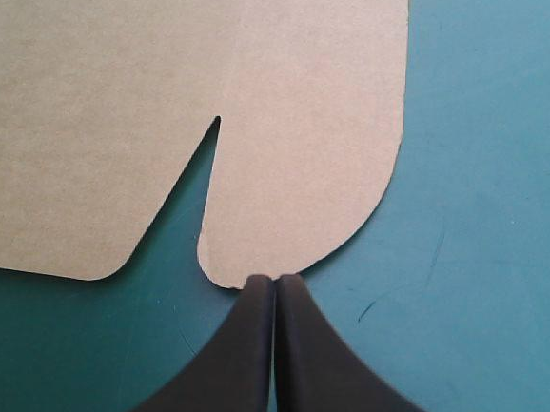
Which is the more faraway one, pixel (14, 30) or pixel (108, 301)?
pixel (14, 30)
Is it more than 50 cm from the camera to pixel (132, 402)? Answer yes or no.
no
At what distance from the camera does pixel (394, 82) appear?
around 25.5 cm
